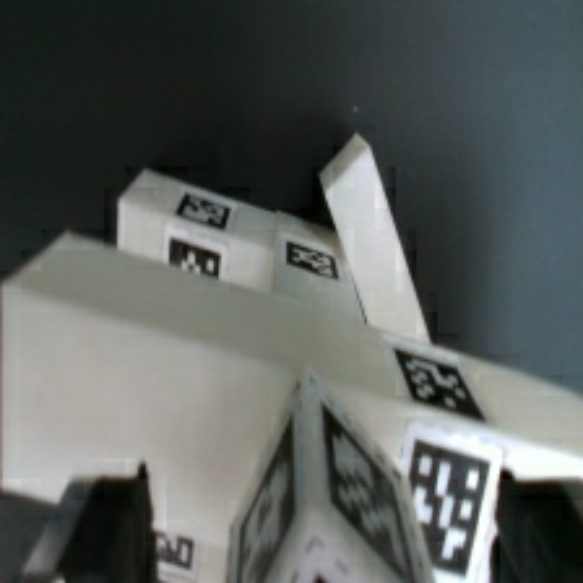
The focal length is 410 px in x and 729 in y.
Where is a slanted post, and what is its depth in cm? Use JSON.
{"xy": [370, 230], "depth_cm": 16.4}
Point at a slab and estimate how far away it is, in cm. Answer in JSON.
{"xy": [183, 339], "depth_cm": 9.5}
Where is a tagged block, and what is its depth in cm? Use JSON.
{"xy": [352, 495], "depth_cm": 7.3}
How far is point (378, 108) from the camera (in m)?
0.187
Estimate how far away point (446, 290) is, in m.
0.202
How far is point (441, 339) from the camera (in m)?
0.206
